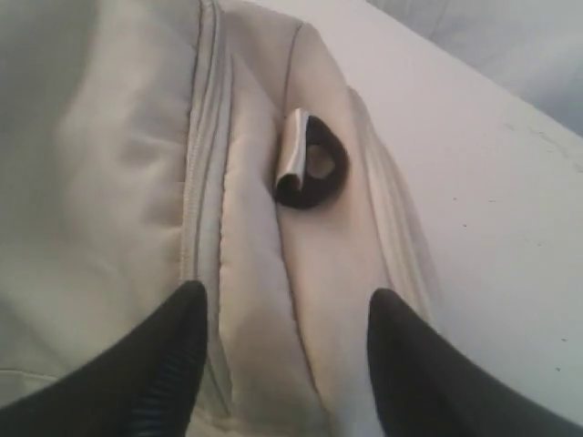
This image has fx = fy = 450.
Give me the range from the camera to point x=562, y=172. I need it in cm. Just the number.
40.3

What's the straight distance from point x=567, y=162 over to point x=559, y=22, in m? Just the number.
0.133

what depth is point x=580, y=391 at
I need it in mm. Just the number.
309

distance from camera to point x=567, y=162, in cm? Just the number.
40.9

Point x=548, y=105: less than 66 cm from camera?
Yes.

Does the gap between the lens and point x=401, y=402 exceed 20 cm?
No.

